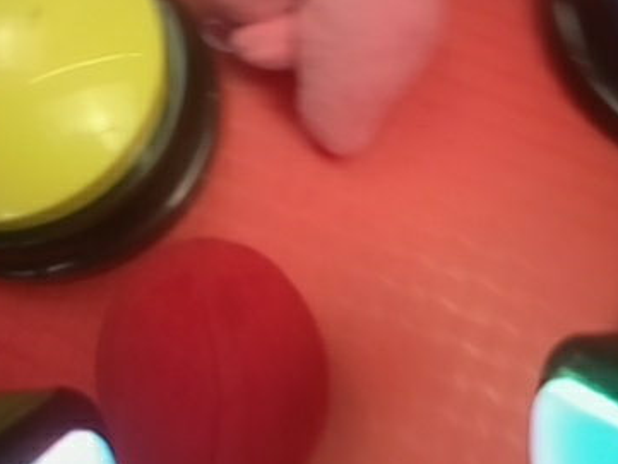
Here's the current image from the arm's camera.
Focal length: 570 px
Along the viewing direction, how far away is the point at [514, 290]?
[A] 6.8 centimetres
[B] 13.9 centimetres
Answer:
B
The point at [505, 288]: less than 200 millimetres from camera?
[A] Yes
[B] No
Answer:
A
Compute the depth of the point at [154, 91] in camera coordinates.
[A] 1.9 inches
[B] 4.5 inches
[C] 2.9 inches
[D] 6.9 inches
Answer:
B
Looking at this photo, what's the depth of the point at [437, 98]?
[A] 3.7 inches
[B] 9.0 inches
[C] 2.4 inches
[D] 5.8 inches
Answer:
D
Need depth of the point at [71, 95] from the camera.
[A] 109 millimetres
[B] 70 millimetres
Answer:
A
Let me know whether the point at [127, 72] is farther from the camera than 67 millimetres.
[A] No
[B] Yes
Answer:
B
